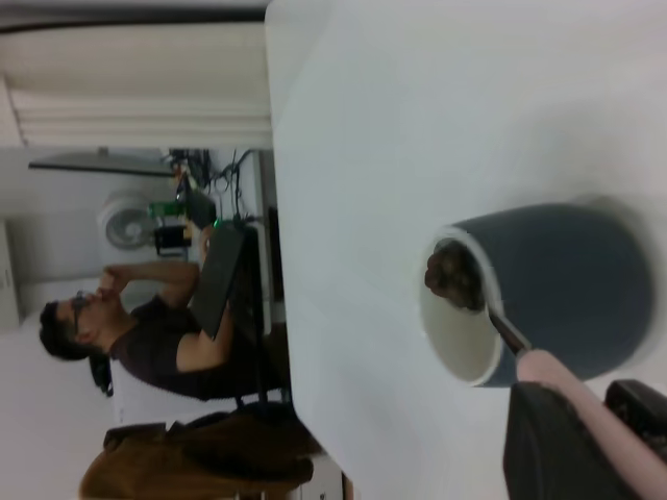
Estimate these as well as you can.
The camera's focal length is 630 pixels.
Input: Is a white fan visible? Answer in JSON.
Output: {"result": true}
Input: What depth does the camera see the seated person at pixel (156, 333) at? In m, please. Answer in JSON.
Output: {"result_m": 2.051}
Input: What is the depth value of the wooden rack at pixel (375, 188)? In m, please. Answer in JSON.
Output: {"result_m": null}
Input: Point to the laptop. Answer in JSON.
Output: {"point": [221, 277]}
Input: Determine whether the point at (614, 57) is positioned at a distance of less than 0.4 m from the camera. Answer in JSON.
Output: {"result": true}
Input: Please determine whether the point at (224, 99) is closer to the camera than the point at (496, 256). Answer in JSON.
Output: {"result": false}
